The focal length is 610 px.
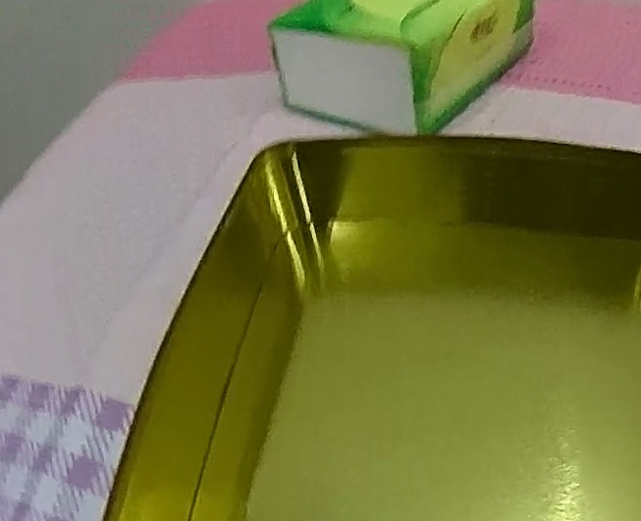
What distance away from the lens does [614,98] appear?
0.320 meters

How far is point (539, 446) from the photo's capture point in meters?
0.183

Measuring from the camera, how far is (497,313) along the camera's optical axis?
0.733ft

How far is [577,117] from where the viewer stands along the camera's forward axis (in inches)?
12.19

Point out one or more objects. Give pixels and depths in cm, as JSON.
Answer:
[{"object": "gold tin tray", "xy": [219, 380], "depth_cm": 21.5}, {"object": "green tissue pack", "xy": [405, 42], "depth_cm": 27.3}]

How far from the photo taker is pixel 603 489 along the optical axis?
6.59 inches

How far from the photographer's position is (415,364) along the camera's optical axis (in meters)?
0.215

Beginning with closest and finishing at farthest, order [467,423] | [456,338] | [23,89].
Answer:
[467,423] < [456,338] < [23,89]

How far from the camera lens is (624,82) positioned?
33.0 cm

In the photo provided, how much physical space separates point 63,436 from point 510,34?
0.317m

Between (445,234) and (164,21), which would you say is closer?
(445,234)

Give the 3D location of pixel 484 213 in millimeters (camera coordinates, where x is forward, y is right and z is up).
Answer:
(249, 68, 21)

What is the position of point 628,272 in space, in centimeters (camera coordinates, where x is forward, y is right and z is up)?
(22.5, 12.4, 0.0)

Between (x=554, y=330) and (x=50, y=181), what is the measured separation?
1.073ft

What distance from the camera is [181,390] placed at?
0.623 feet

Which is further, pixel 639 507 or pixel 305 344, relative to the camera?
pixel 305 344

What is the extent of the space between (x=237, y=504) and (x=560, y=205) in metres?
0.170

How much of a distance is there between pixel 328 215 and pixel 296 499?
0.419 feet
